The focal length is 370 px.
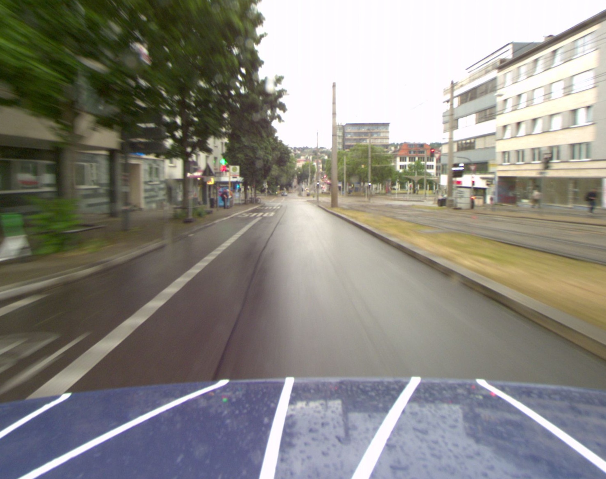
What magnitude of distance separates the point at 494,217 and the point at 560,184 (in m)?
23.9

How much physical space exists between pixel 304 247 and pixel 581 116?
30.3 meters

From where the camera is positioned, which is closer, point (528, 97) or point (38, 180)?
point (38, 180)

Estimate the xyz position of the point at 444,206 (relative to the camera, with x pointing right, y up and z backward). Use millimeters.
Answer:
(11867, 2888, -31873)

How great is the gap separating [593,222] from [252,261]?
15530mm

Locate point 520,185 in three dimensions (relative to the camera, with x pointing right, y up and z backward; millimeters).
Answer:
(23863, 6096, -41531)

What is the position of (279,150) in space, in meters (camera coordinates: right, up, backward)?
(-3.42, 12.40, -50.70)

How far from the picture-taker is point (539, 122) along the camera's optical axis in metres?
33.9

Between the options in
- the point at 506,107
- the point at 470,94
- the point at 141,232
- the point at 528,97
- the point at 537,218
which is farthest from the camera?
the point at 470,94

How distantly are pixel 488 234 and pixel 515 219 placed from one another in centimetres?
796

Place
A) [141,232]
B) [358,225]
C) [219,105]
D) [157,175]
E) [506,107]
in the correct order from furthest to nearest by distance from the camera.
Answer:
[506,107] → [157,175] → [219,105] → [358,225] → [141,232]

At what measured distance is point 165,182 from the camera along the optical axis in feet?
92.4

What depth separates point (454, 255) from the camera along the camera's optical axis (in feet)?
27.4

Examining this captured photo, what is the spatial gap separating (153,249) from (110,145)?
24.7 feet

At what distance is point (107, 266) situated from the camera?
8.10 m

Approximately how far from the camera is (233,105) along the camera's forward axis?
1824cm

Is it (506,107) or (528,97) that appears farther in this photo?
(506,107)

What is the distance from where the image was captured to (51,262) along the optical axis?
27.5ft

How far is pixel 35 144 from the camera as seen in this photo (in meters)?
11.9

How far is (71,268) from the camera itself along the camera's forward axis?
25.9 feet

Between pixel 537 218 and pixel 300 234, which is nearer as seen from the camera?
pixel 300 234

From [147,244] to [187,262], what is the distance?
9.61 feet

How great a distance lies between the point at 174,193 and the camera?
31146mm
